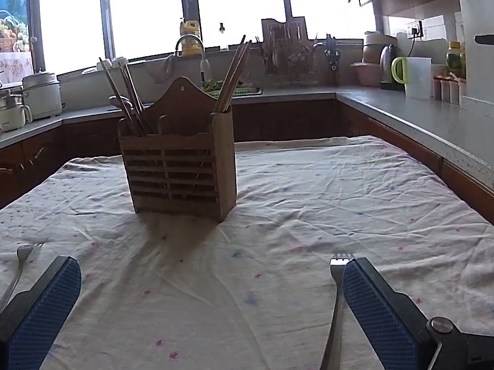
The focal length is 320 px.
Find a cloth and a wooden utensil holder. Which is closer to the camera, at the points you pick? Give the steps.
Cloth: at (181, 366), depth ≈ 19.1 cm
Wooden utensil holder: at (178, 169), depth ≈ 40.8 cm
Compare the depths: 19.1 < 40.8
Closer to the camera: cloth
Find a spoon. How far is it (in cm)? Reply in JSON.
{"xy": [25, 250], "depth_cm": 34.1}
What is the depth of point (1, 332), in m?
0.06
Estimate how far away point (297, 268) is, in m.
0.29
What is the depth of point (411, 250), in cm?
27.3
